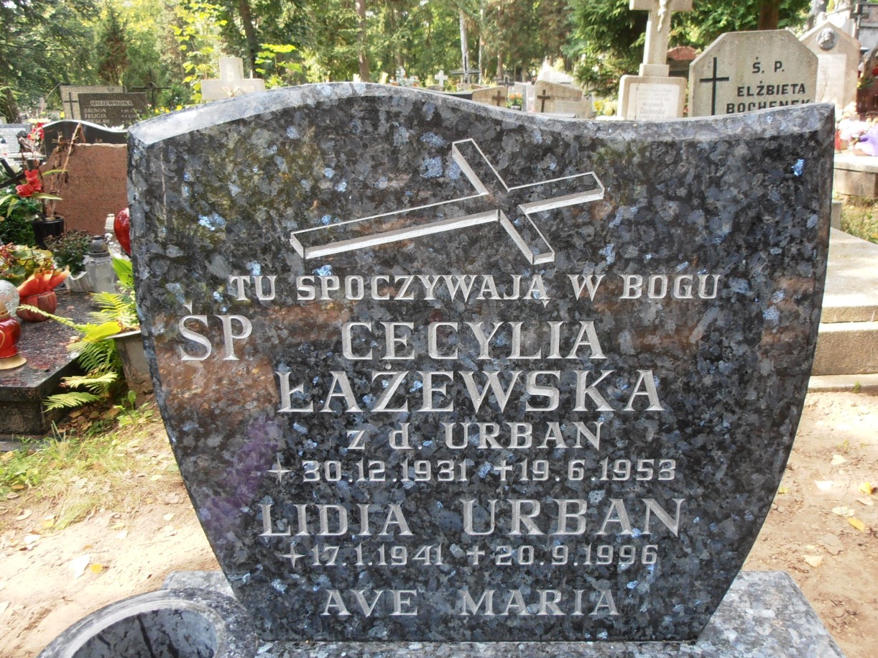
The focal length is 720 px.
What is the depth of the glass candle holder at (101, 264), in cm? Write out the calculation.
Opposite edges: (92, 236), (104, 292)
True size ≈ 22.8 cm
Size in the image = √((104 − 92)² + (292 − 236)²) = 57 px
Distance = focal length × true size / size in the image = 720 × 22.8 / 57 = 288.0 cm
